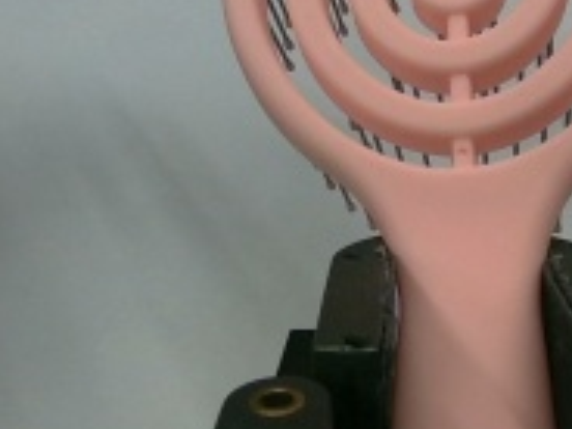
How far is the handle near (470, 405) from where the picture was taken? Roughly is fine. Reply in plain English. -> The z-distance from the camera to the handle near (470, 405) is 0.08 meters.
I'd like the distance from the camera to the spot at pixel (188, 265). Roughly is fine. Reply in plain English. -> As far as I can tell, the spot at pixel (188, 265) is 0.27 meters from the camera.
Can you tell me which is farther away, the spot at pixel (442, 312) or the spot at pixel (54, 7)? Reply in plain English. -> Checking the spot at pixel (442, 312) against the spot at pixel (54, 7), the farther from the camera turns out to be the spot at pixel (54, 7).
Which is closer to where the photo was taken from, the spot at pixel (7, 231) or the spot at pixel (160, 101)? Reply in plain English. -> Of the spot at pixel (7, 231) and the spot at pixel (160, 101), the camera is closer to the spot at pixel (7, 231).
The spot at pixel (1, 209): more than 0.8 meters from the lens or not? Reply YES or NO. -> NO.
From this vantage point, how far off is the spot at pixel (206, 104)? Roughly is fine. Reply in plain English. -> As far as I can tell, the spot at pixel (206, 104) is 0.35 meters from the camera.
